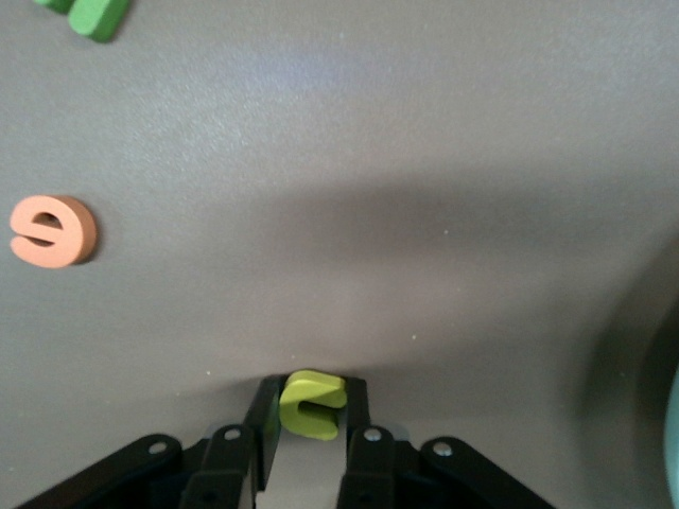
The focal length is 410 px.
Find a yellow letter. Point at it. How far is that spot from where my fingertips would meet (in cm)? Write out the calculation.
Where the fingertips would meet: at (315, 405), depth ≈ 16.4 cm
Yellow letter: at (313, 403), depth ≈ 16.0 cm
Forward = object depth - fingertip depth = 16.0 - 16.4 = -0.4 cm
Right of the fingertips ≈ 0.0 cm
Down from the fingertips ≈ -0.2 cm
Distance = √(forward² + right² + down²) = √((-0.4)² + 0.0² + (-0.2)²) = 0.4 cm
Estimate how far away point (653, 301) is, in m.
0.149
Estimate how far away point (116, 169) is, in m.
0.145
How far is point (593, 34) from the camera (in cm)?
13.2
